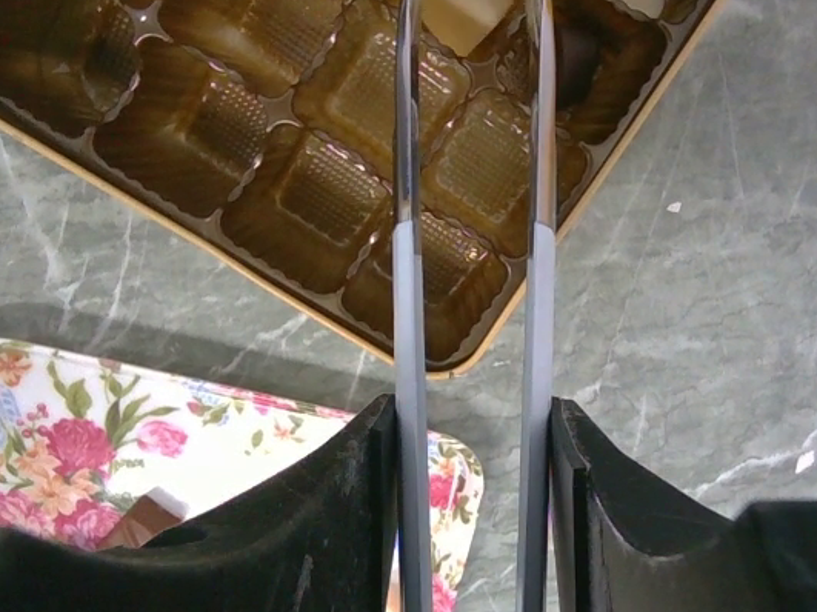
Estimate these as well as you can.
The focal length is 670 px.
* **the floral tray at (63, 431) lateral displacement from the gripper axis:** Left: 0.173 meters.
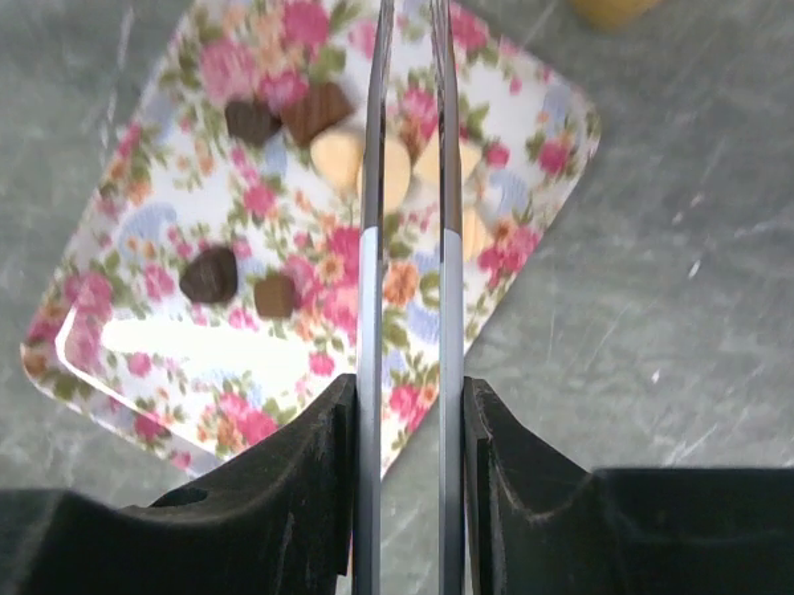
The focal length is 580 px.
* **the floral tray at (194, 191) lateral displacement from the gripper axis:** Left: 0.129 meters.
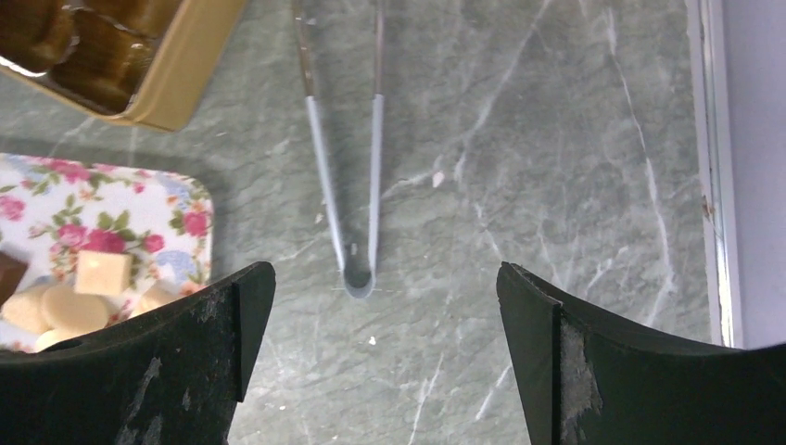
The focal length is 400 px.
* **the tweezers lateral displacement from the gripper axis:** Left: 0.023 meters.
